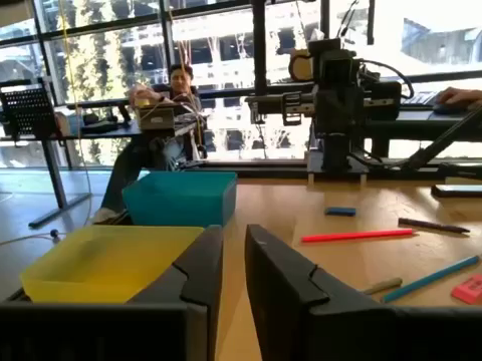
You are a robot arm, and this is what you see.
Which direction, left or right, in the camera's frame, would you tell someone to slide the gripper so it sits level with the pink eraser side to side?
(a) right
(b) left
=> (a)
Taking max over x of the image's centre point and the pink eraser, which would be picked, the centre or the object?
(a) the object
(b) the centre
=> (a)
